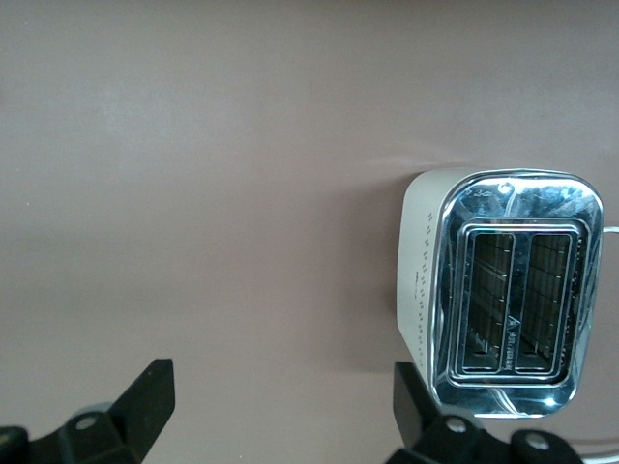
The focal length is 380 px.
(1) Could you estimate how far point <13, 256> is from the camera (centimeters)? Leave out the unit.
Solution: 53.1
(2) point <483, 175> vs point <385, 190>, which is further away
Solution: point <385, 190>
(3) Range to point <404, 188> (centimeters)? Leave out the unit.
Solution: 50.9
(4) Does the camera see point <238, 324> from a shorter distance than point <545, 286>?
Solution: no
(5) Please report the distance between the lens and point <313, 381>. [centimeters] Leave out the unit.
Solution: 56.0
